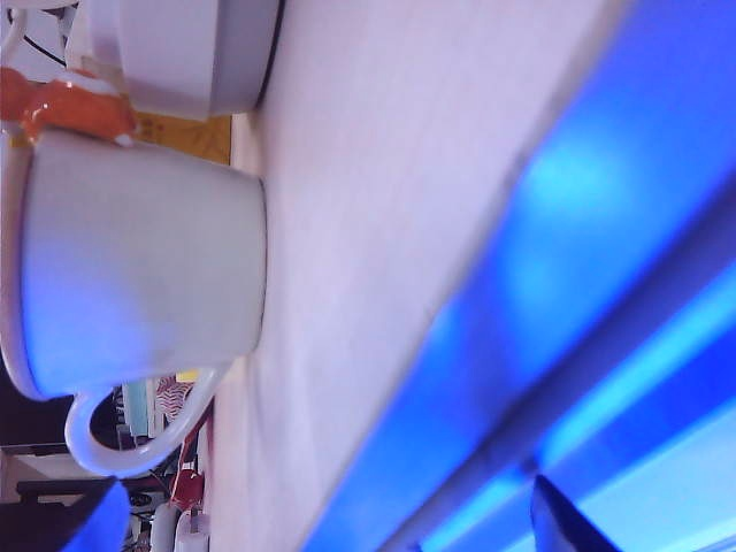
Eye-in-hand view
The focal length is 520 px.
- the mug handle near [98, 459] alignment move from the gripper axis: 4.0 in left and 3.5 in down
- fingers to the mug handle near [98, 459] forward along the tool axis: 3.0 in
